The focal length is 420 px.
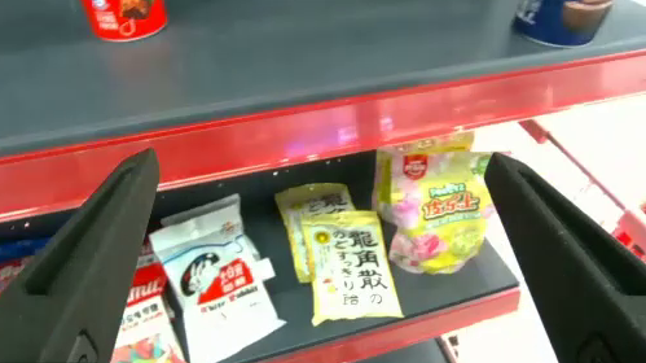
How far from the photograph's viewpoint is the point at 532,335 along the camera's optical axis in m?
1.07

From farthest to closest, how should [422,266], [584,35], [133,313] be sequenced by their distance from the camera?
1. [422,266]
2. [133,313]
3. [584,35]

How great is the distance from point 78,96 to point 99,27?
0.10 meters

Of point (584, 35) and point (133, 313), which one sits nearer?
point (584, 35)

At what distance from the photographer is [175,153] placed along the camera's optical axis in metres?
0.27

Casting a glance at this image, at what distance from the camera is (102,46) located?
0.35m

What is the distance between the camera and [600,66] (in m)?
0.36

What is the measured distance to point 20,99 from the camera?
0.945ft

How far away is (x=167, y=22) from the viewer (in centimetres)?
38.1

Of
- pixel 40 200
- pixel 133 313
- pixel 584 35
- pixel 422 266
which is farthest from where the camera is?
pixel 422 266

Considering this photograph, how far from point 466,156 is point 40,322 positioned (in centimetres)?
59.1

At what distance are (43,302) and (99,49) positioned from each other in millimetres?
332

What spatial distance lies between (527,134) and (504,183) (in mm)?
611

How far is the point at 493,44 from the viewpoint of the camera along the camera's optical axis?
0.35 meters

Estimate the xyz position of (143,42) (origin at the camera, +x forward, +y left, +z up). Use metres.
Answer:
(0.353, 0.155, 0.119)

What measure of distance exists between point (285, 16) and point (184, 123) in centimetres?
17.3

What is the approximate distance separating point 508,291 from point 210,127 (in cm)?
57.9

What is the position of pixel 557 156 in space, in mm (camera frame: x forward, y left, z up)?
(630, -334, 36)

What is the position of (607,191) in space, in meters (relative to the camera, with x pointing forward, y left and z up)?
(0.539, -0.346, -0.012)

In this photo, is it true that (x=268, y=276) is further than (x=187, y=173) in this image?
Yes

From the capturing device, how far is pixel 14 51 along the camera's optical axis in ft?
1.12

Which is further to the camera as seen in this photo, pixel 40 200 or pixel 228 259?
pixel 228 259

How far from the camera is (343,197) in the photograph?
2.500 ft
